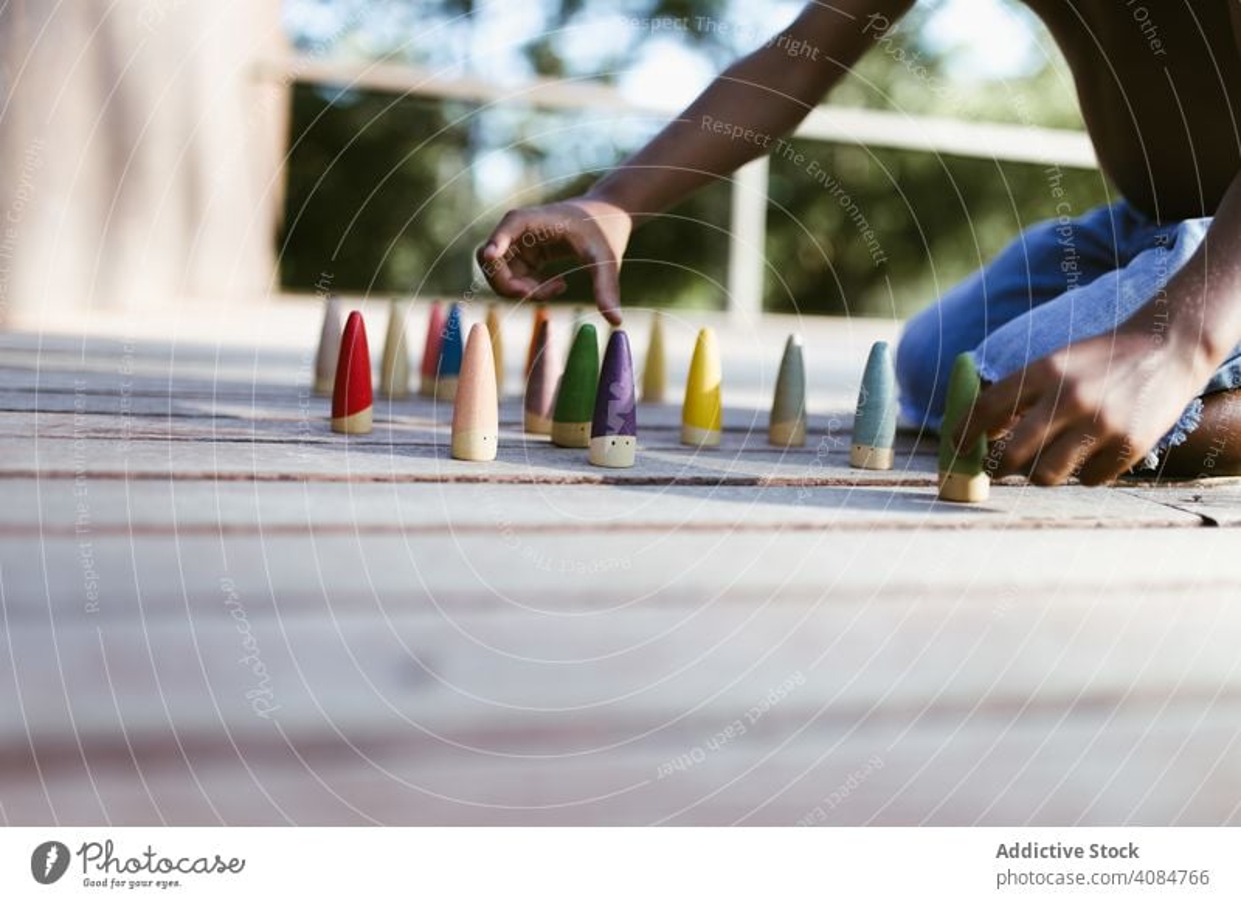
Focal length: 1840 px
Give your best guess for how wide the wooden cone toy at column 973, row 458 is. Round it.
2 cm
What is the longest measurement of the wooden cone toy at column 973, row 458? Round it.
7 cm
